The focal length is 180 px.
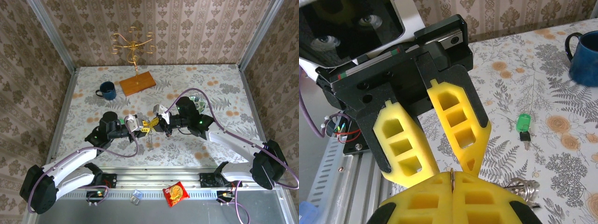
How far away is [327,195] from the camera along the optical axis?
0.319 meters

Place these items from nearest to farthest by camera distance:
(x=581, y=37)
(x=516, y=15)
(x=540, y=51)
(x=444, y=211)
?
1. (x=444, y=211)
2. (x=581, y=37)
3. (x=540, y=51)
4. (x=516, y=15)

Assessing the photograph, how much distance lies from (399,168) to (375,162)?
287mm

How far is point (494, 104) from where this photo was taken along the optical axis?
0.401m

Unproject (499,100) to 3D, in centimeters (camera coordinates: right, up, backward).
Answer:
(11.0, 2.6, -40.7)

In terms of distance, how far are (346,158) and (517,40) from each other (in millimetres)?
556

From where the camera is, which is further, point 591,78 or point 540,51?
point 540,51

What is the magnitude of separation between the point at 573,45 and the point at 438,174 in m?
0.582

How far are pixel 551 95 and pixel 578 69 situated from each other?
0.076 m

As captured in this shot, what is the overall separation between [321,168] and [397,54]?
0.363 meters

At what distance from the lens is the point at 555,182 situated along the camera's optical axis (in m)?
0.279

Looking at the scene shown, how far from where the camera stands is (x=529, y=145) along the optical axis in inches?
12.86

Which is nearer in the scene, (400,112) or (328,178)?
(400,112)

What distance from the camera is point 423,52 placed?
114 millimetres

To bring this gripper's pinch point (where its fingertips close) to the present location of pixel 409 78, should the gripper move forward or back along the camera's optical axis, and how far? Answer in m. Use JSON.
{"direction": "forward", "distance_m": 0.029}

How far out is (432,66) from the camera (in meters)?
0.110

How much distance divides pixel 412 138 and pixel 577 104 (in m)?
0.387

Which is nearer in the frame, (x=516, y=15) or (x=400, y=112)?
(x=400, y=112)

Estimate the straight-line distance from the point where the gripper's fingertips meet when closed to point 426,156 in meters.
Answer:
0.020

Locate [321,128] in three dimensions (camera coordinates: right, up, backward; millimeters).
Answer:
(-300, -40, -421)

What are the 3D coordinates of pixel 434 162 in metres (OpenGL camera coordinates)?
(-0.010, -0.033, -0.117)

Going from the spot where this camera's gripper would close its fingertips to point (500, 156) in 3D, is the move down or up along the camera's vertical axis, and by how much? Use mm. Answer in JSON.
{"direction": "down", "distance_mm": 42}

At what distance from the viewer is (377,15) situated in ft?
0.257

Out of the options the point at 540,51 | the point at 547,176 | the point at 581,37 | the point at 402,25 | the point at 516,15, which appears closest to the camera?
the point at 402,25

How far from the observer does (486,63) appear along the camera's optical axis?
19.83 inches

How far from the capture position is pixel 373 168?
343 millimetres

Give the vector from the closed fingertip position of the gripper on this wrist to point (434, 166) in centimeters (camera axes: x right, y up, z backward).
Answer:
(-1.0, 0.3, -1.7)
